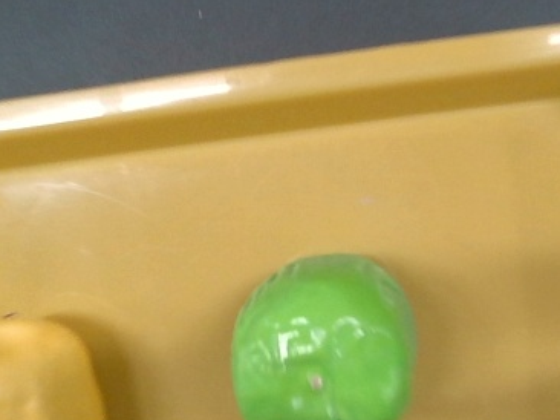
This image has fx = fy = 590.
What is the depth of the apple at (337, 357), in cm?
19.6
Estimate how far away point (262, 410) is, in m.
0.181
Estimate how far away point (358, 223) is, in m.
0.254
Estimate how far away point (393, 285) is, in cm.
22.8
